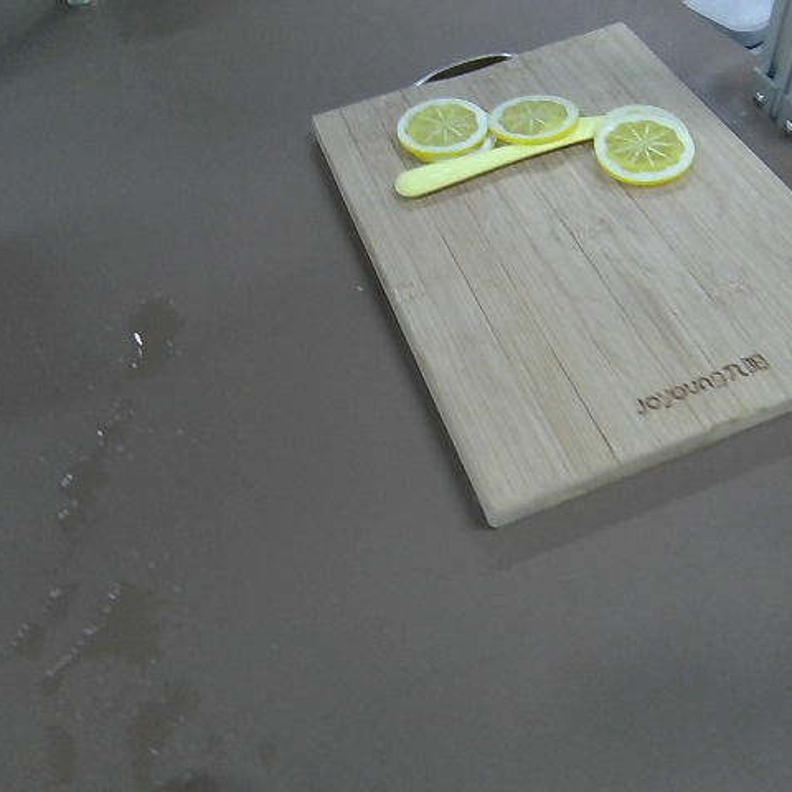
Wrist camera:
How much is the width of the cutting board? ~9.4 inches
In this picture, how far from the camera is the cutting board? ~15.8 inches
